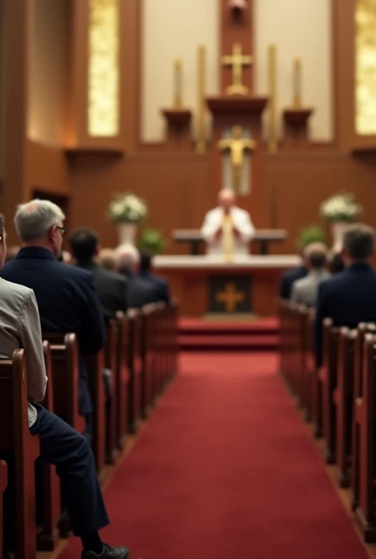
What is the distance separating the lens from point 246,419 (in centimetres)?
538

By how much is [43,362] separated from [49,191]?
895cm

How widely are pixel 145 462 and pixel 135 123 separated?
843 cm

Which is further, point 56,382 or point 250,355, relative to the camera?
point 250,355

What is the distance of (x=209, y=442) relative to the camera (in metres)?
4.74

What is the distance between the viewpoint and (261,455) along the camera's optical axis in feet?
14.5

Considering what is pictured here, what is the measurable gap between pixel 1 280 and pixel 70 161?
981cm

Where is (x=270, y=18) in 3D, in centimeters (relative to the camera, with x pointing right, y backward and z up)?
(129, -1211, 410)

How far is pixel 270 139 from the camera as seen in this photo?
11.9m

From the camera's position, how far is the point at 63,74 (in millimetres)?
12025

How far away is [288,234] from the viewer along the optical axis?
11808 mm

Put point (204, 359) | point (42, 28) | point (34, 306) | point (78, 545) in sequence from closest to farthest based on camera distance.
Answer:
1. point (34, 306)
2. point (78, 545)
3. point (204, 359)
4. point (42, 28)

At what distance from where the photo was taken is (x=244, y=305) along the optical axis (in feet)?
31.6

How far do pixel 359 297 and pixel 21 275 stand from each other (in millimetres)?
1867

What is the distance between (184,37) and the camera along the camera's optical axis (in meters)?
12.2

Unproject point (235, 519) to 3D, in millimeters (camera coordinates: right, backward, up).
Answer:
(201, -3334, -1017)

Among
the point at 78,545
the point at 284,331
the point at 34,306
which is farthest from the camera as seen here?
the point at 284,331

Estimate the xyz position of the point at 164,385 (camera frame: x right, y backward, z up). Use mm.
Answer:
(-203, -6781, -917)

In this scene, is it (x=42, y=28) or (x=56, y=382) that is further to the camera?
(x=42, y=28)

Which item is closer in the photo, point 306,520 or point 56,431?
point 56,431

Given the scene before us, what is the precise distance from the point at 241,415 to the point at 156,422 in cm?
60

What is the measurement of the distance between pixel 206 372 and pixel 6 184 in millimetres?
4074

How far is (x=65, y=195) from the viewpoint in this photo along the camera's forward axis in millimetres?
11839
